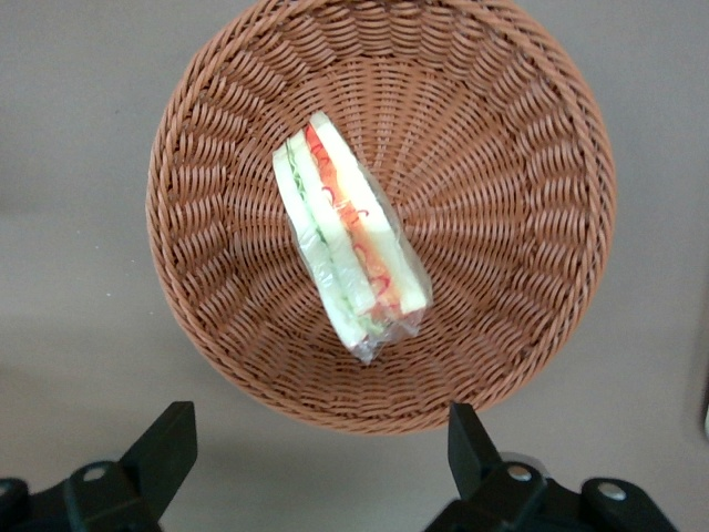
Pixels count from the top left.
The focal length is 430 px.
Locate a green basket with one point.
not in view
Find the sandwich. Give the pixel, then the depth in inches.
(349,244), 8.7 inches
How far off is the point at (440,259) from the point at (92,284), in inches?
roughly 10.7 inches
